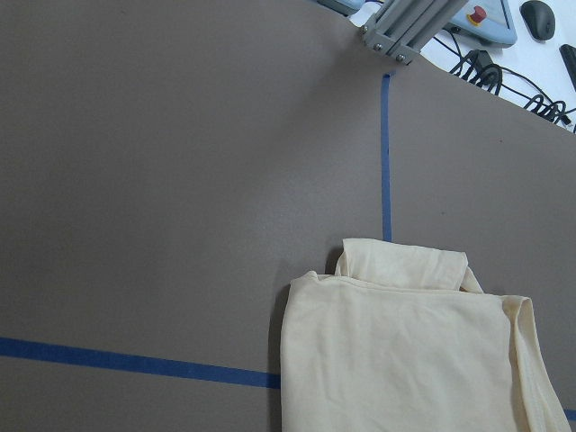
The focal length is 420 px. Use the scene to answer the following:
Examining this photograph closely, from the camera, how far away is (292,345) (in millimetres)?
313

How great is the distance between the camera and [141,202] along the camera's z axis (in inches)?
12.05

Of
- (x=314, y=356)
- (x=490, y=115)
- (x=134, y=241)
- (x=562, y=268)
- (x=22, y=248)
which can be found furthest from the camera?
(x=490, y=115)

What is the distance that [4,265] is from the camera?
25.5 cm

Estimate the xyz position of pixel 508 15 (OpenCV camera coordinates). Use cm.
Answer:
(45.3, -41.6, 85.6)

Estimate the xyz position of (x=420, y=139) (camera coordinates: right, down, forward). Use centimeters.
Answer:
(14.8, -8.9, 46.9)

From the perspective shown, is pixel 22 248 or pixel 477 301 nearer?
pixel 22 248

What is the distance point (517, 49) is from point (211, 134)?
0.810 metres

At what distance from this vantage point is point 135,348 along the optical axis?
0.269 m

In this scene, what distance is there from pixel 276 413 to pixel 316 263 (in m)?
0.120

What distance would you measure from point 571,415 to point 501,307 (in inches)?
5.04

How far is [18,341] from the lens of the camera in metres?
0.245

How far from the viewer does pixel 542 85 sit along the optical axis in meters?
0.865

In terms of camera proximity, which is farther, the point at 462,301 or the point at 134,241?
the point at 462,301

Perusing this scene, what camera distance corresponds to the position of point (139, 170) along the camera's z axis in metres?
0.315

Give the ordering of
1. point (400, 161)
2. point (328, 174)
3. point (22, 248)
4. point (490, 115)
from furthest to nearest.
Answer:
point (490, 115) > point (400, 161) > point (328, 174) > point (22, 248)

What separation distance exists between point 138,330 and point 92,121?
15.9 cm

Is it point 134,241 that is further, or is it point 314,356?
point 314,356

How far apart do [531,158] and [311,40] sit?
332 mm

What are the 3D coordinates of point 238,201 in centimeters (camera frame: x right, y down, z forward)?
(-4.1, -1.4, 34.1)

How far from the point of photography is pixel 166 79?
13.96 inches

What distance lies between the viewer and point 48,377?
0.802 ft

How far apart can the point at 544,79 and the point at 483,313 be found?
70.6 centimetres
